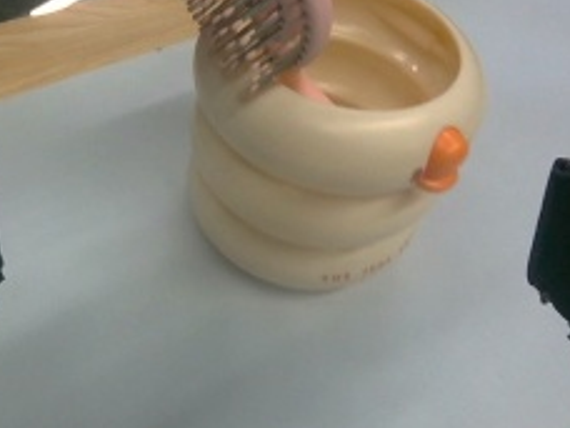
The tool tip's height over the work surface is 0.119 m.
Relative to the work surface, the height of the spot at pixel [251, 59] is 0.107 m.
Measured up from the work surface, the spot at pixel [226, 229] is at 0.025 m.
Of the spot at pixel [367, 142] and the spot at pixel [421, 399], the spot at pixel [367, 142] is higher.
